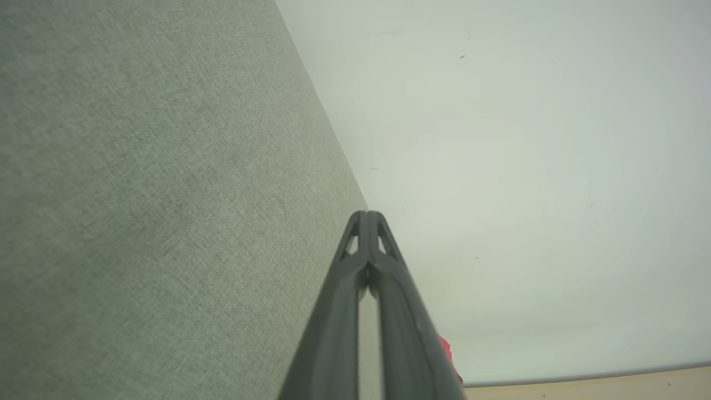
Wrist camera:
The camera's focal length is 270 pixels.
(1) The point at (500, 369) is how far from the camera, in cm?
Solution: 112.1 cm
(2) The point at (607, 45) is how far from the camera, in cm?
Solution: 47.5 cm
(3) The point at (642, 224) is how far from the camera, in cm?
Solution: 67.6 cm
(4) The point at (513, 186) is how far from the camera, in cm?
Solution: 66.4 cm
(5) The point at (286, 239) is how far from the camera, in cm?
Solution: 23.2 cm
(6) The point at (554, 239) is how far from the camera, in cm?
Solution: 73.9 cm
